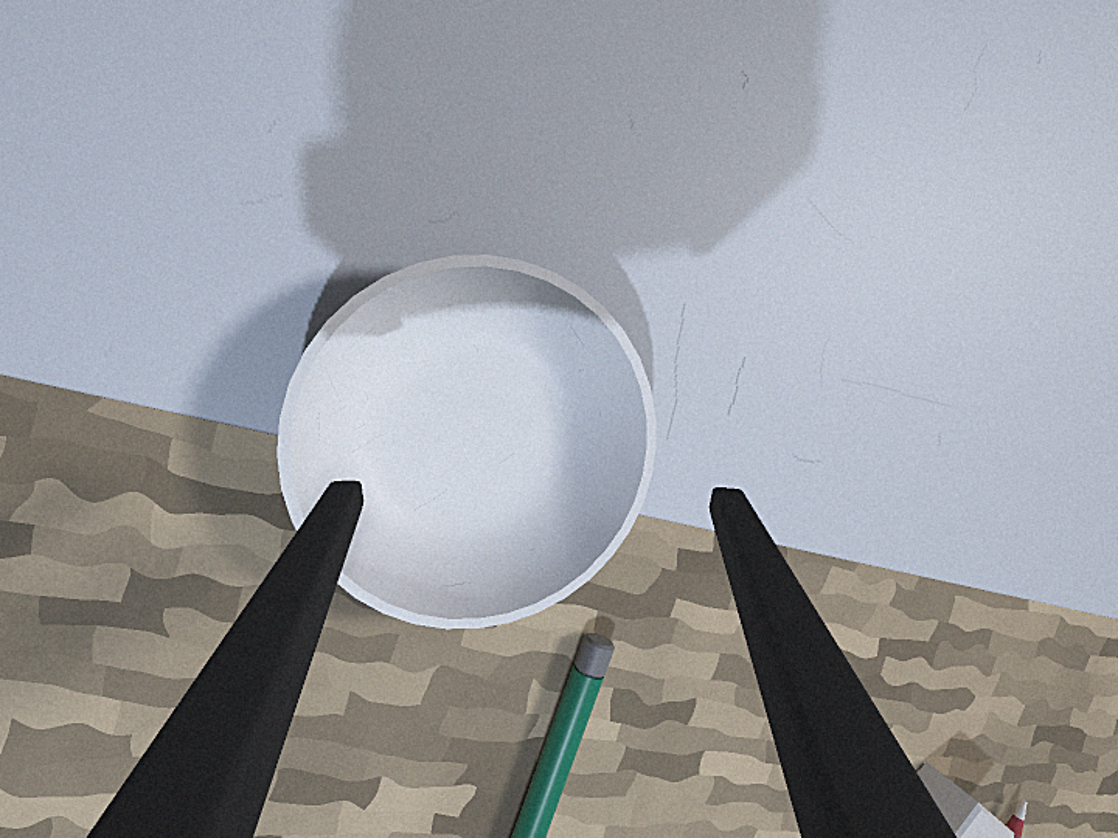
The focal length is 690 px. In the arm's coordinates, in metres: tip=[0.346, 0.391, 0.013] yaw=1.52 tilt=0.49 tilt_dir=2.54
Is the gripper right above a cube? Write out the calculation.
Cube: pixel (961, 807)
Going straight down, the gripper lands at: (479, 436)
Gap right in the image ~ 0.189 m
Gap up in the image ~ -0.151 m
Image right, in the arm's axes = (cos(yaw), sin(yaw)) = (cos(1.52), sin(1.52)) = (0.051, 0.999)
Image up, in the arm's axes = (-sin(yaw), cos(yaw)) = (-0.999, 0.051)
Move = gap right * image right + gap up * image up = 0.189 * (0.051, 0.999) + (-0.151) * (-0.999, 0.051) = (0.160, 0.181) m
Target = tip + move = (0.346, 0.391) + (0.160, 0.181) = (0.506, 0.572) m
Distance to move = sqrt(0.160**2 + 0.181**2) = 0.242 m
Lined up (within 0.02 m)? 0.242 >= 0.02, so no
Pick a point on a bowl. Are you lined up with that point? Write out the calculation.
Bowl: pixel (471, 438)
Going straight down, the gripper lands at: (479, 436)
Gap right in the image ~ -0.003 m
Gap up in the image ~ -0.001 m
Image right, in the arm's axes = (cos(yaw), sin(yaw)) = (cos(1.52), sin(1.52)) = (0.051, 0.999)
Image up, in the arm's axes = (-sin(yaw), cos(yaw)) = (-0.999, 0.051)
Move = gap right * image right + gap up * image up = -0.003 * (0.051, 0.999) + (-0.001) * (-0.999, 0.051) = (0.001, -0.003) m
Target = tip + move = (0.346, 0.391) + (0.001, -0.003) = (0.347, 0.388) m
Distance to move = sqrt(0.001**2 + (-0.003)**2) = 0.003 m
Lined up (within 0.02 m)? 0.003 < 0.02, so yes
